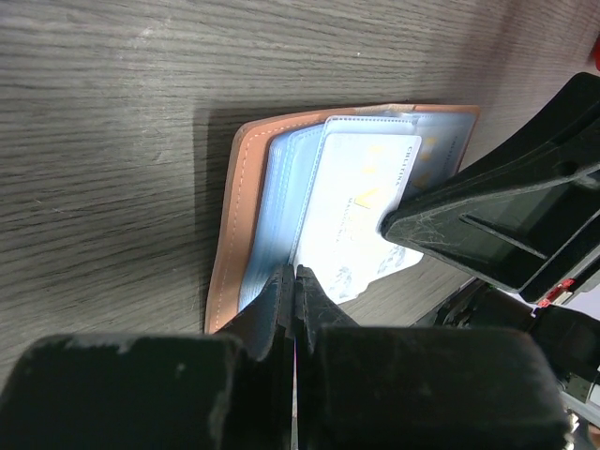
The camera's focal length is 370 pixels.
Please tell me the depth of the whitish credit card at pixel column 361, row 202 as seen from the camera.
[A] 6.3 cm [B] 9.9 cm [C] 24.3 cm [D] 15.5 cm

[D]

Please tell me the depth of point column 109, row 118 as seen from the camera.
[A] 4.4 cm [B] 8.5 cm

[B]

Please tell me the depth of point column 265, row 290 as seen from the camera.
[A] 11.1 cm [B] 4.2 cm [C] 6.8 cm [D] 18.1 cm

[A]

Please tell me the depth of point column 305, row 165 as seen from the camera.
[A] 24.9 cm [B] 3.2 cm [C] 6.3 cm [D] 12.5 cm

[D]

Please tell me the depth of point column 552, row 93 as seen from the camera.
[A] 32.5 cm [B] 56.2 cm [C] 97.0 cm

[A]

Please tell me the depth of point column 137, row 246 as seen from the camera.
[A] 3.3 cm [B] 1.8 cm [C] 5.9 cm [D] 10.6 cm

[D]

